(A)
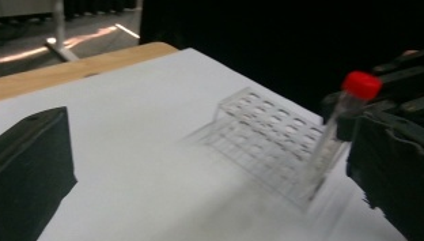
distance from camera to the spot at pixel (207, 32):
139.6 cm
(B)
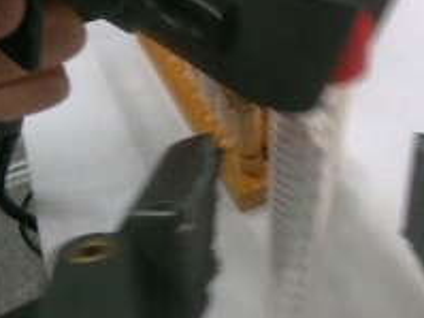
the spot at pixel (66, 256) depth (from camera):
8.8 cm
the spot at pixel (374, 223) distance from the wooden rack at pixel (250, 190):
7.2 cm
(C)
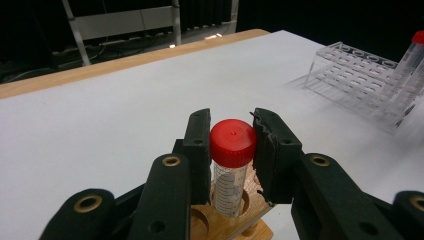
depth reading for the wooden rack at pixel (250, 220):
12.6 cm
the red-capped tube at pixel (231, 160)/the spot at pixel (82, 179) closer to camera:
the red-capped tube at pixel (231, 160)
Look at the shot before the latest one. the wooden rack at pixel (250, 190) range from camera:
26.7 cm
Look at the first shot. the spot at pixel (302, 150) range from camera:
35.7 cm
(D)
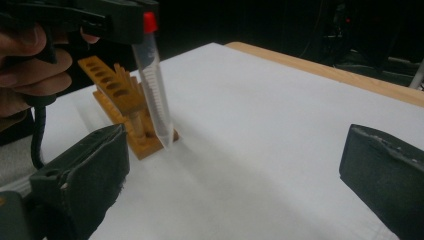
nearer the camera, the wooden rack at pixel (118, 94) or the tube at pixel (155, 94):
the tube
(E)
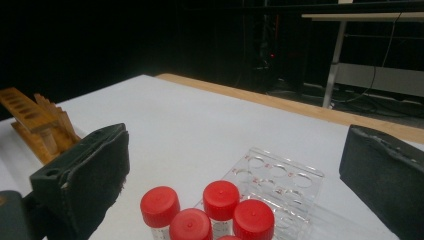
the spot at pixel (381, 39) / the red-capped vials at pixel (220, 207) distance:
196.3 cm
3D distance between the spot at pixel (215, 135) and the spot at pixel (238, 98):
16.9 cm
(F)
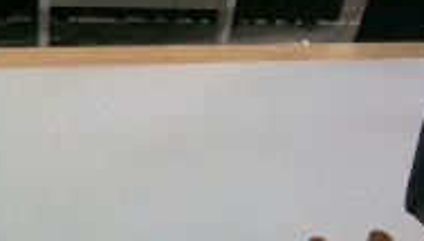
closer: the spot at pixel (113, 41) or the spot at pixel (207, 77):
the spot at pixel (207, 77)
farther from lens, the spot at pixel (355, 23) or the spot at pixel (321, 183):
the spot at pixel (355, 23)
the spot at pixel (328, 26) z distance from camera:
284.9 cm
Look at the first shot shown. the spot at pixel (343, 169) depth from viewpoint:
45.5 cm
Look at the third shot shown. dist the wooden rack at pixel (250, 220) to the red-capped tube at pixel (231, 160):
5.8 cm
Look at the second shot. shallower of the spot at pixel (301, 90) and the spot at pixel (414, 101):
the spot at pixel (301, 90)
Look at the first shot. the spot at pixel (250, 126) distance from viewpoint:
37.2 cm
